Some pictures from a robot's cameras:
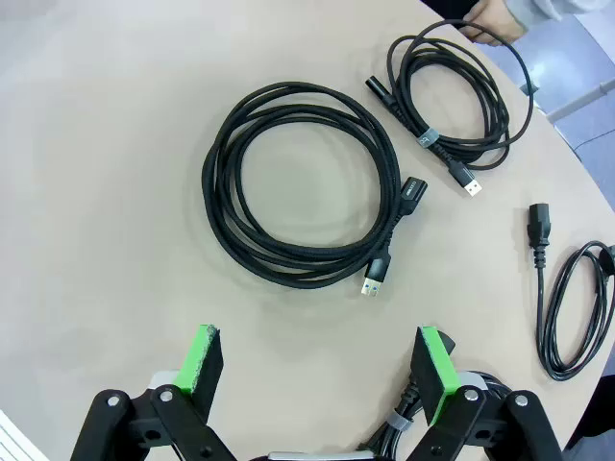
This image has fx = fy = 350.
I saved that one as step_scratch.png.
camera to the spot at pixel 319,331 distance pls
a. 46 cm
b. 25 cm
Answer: b.
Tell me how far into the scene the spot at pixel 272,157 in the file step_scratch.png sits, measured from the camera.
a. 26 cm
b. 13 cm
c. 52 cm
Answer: a.
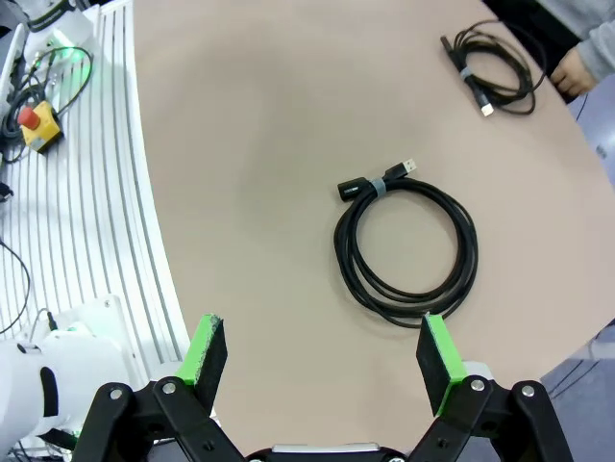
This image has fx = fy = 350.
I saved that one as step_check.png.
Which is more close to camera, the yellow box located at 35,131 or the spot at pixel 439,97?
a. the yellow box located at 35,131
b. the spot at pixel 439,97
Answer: b.
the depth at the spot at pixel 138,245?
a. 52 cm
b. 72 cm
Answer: a.
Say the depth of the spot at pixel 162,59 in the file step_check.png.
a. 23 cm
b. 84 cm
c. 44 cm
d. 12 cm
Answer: c.
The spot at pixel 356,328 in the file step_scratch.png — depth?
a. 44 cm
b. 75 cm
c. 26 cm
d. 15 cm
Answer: c.
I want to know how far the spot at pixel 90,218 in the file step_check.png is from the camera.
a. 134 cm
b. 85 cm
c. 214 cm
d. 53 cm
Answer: d.
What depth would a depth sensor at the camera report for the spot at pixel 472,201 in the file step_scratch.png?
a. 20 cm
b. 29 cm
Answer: b.
